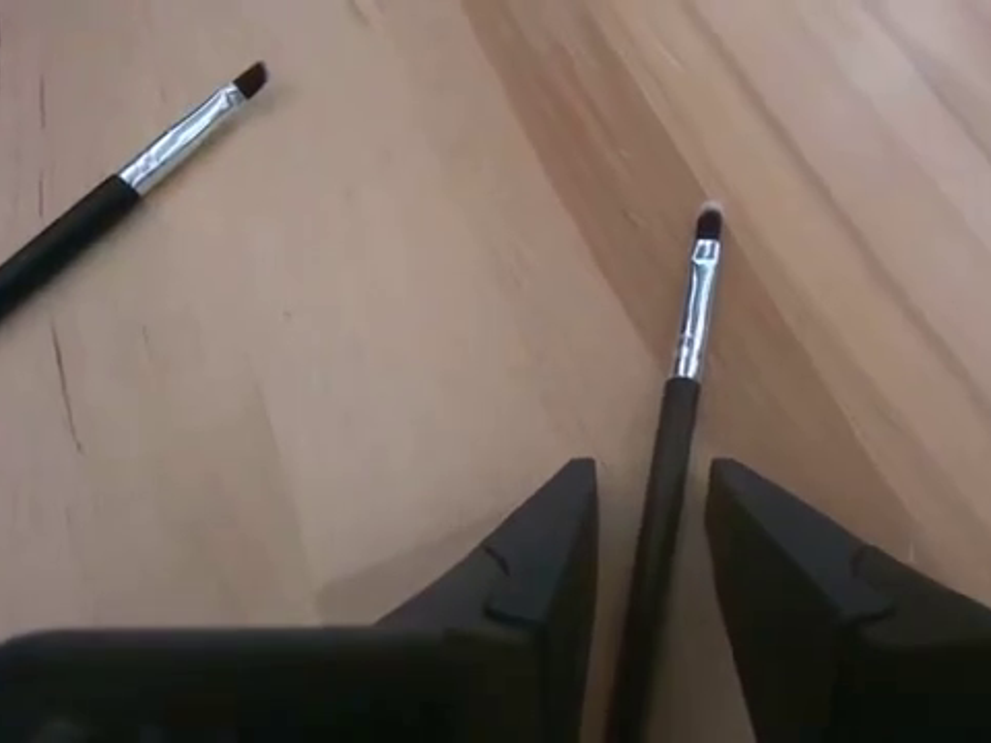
wrist-cam gripper alignment to the slim dark-handled brush at 75,230: left: 9.8 centimetres, up: 4.0 centimetres
tool tip to the slim dark-handled brush at 75,230 along axis: 1.7 centimetres
